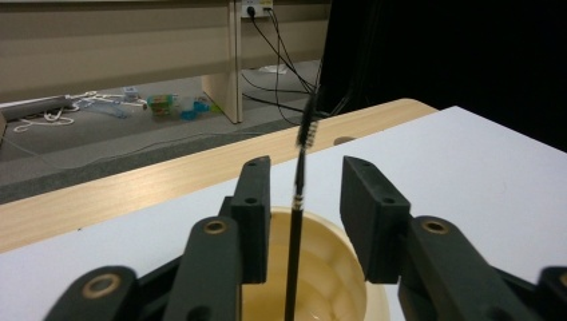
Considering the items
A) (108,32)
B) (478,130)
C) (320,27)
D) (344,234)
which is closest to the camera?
(344,234)

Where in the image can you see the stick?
[298,186]

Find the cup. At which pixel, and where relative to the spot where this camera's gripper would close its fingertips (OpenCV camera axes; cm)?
(326, 268), offset (1.6, 5.6, 5.7)

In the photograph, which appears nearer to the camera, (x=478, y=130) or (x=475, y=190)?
(x=475, y=190)

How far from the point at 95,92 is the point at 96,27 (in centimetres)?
98.4

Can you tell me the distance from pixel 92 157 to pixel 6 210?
130.6cm

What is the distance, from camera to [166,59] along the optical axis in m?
1.390

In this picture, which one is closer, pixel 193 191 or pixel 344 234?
pixel 344 234

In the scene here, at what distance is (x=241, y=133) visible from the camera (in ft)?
5.624

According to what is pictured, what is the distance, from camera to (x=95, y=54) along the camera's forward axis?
4.035 ft

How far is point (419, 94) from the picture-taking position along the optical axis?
1167 mm

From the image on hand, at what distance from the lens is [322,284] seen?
18.1 cm

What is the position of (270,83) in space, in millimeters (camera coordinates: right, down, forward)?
(-103, -626, 2356)

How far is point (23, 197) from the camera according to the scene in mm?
1177

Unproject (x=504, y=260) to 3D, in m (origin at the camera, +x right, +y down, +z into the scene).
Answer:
(0.203, 0.091, 0.264)

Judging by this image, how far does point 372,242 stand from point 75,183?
151.8 cm

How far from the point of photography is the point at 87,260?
9.38 inches

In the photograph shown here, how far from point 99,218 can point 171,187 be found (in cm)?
7.9

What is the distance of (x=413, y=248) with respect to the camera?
2.58 inches
